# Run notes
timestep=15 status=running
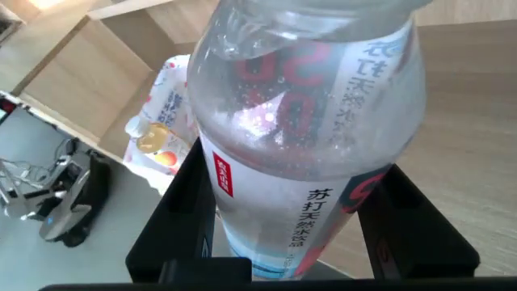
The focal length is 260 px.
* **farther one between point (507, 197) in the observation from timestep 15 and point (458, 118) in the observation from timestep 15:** Point (458, 118) in the observation from timestep 15
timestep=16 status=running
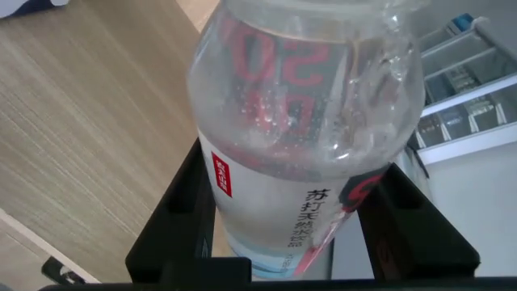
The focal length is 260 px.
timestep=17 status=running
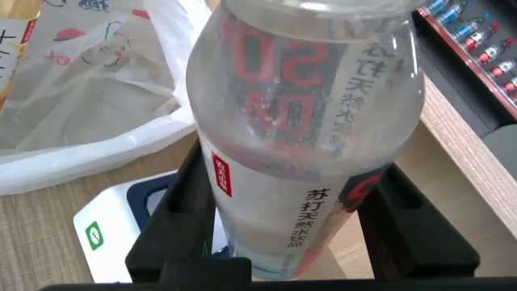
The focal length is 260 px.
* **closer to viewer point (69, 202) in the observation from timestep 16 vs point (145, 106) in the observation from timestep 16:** Point (69, 202) in the observation from timestep 16
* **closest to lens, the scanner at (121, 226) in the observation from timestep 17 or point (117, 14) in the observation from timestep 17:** The scanner at (121, 226) in the observation from timestep 17
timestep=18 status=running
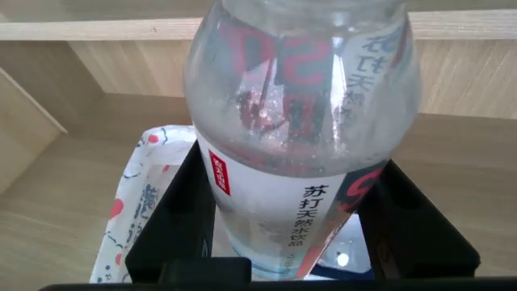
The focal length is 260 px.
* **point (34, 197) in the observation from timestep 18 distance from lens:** 51.0 cm
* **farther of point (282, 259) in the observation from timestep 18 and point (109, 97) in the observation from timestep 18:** Point (109, 97) in the observation from timestep 18
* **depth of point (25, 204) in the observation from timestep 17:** 20.1 cm
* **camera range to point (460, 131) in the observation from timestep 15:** 41.5 cm
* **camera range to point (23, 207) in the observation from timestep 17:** 19.9 cm
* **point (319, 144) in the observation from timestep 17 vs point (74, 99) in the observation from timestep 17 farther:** Point (74, 99) in the observation from timestep 17
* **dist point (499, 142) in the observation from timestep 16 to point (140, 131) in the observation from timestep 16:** 312.5 cm
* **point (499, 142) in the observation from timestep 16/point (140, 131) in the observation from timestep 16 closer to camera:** Point (140, 131) in the observation from timestep 16
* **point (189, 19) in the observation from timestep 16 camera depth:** 59.0 cm
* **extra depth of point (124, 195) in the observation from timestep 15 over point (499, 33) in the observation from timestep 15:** 135.0 cm
